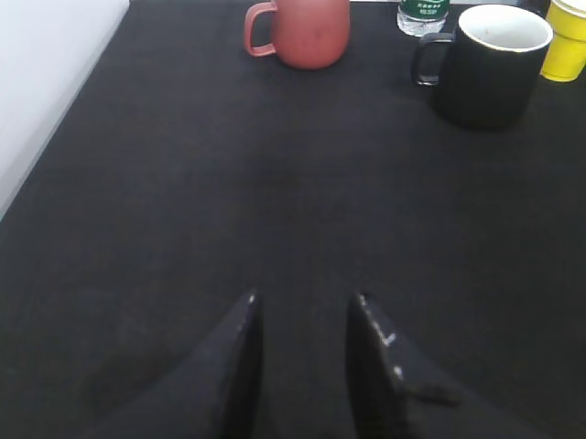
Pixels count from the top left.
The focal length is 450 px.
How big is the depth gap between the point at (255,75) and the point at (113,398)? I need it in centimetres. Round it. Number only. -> 23
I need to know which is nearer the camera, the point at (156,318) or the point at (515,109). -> point at (156,318)
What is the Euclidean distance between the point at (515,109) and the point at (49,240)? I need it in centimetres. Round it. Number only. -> 42
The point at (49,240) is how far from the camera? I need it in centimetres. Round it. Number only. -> 35
